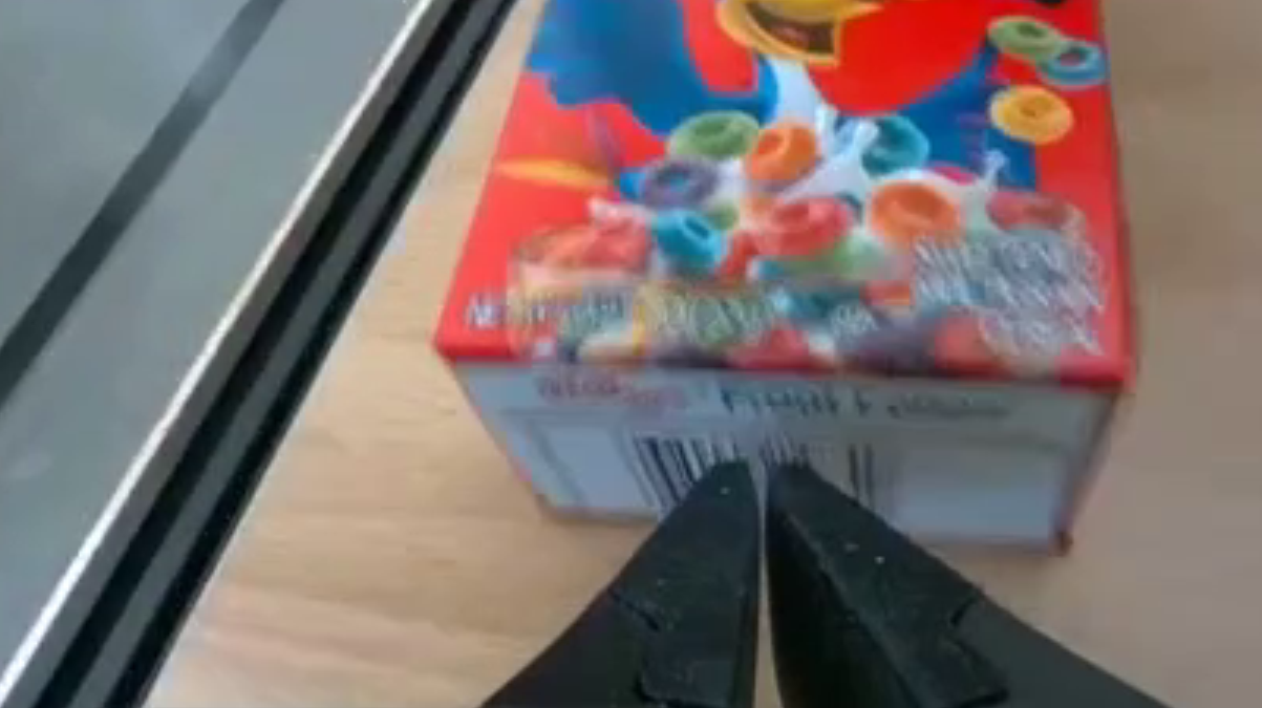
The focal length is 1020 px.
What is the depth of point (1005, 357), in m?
0.097
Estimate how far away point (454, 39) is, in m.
0.250
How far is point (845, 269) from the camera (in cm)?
10.7
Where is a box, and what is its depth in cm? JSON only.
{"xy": [794, 269], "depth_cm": 10.8}
